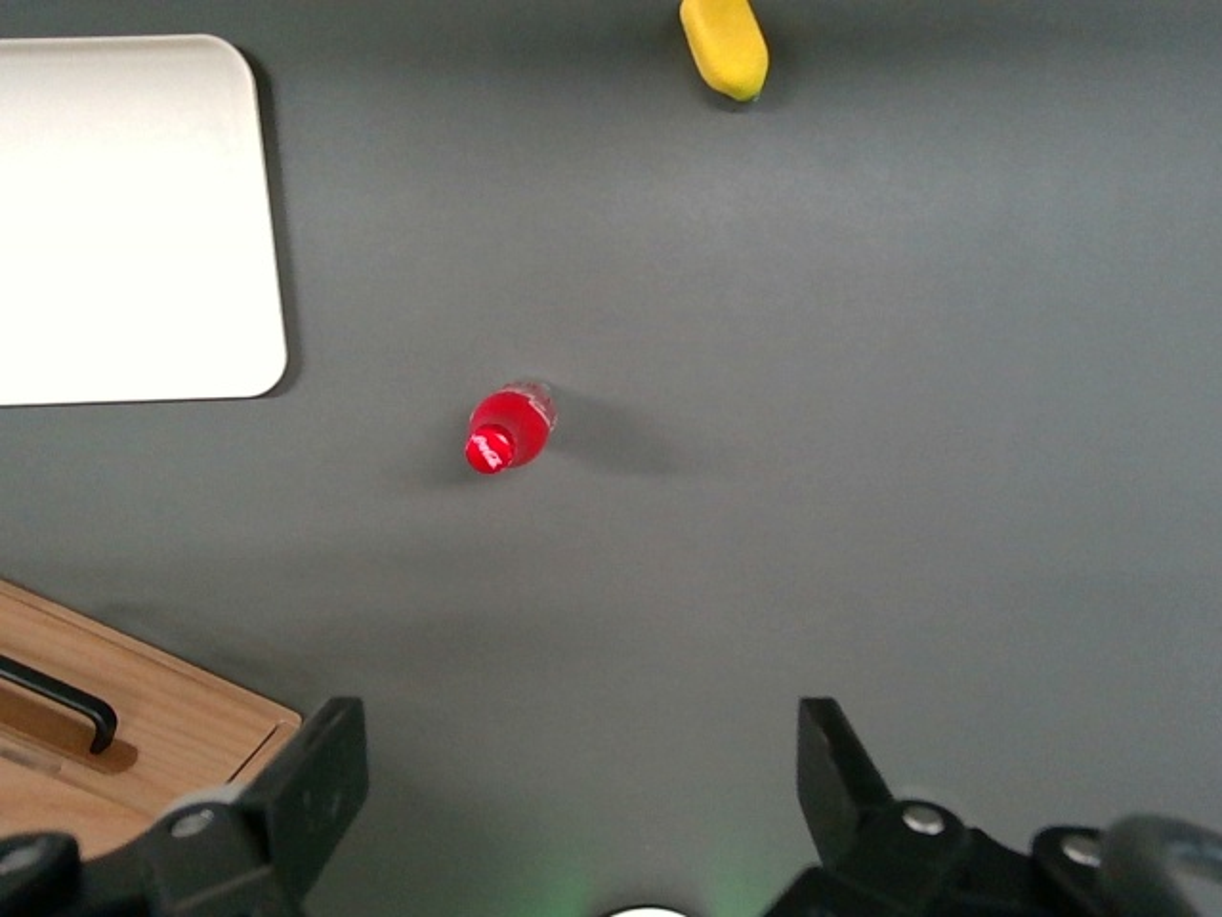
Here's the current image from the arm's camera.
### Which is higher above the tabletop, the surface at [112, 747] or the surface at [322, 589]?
surface at [112, 747]

